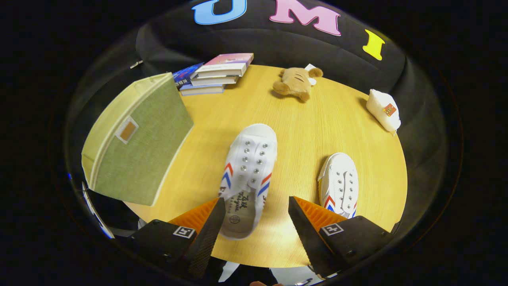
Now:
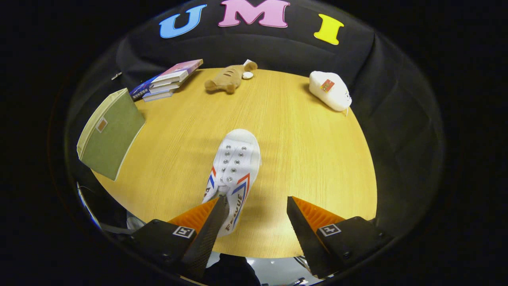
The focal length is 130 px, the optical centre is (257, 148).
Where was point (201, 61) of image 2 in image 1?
[252, 55]
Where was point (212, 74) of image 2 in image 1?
[265, 73]
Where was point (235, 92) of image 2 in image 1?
[307, 101]
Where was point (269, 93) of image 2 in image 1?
[337, 106]
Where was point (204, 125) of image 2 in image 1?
[293, 141]
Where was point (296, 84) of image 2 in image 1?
[352, 96]
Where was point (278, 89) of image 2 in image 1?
[342, 103]
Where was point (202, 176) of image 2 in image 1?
hidden
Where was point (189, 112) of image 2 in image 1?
[263, 119]
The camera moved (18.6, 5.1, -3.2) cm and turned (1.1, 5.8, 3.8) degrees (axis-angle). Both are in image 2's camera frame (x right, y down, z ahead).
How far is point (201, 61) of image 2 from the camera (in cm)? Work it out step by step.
Match in image 1: (252, 55)
Lens distortion: too large to triangulate
Depth ≈ 46.3 cm
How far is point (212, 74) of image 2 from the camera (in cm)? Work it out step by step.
Match in image 1: (265, 73)
Lens distortion: too large to triangulate
Depth ≈ 53.6 cm
